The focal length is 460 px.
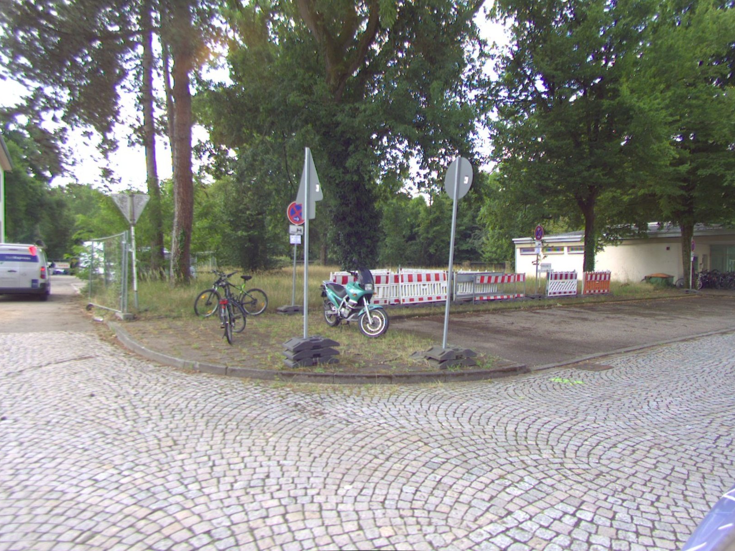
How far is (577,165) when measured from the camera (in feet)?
62.0

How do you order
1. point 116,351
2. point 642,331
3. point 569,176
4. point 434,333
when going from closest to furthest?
point 116,351 → point 434,333 → point 642,331 → point 569,176

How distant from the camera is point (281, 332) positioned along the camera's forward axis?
9247 mm

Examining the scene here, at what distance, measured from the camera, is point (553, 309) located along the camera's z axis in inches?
609

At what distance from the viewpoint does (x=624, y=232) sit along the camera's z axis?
32.9m

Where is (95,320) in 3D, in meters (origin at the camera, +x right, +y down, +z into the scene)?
(-6.66, 1.06, 11.26)

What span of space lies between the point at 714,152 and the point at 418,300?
720 inches

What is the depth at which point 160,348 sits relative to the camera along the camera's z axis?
24.8ft

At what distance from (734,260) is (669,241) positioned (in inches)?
380

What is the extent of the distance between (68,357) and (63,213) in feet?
271

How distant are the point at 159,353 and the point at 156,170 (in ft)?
53.1

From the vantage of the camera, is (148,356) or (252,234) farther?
(252,234)

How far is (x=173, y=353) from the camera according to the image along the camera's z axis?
7221 mm

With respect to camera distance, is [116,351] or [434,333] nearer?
[116,351]

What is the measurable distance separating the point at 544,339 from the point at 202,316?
7.88m

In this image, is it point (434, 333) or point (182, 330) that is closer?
point (182, 330)

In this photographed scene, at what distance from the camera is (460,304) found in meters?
15.5

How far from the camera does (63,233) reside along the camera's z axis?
235 ft

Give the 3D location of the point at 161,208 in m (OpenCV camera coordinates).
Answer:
(-8.84, -2.77, 19.61)

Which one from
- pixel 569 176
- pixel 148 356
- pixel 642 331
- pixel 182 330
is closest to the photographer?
pixel 148 356

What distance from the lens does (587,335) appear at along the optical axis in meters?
10.3

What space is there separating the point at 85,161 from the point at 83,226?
4.98 meters

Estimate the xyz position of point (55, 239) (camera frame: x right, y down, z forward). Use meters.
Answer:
(-47.73, -5.30, 70.18)
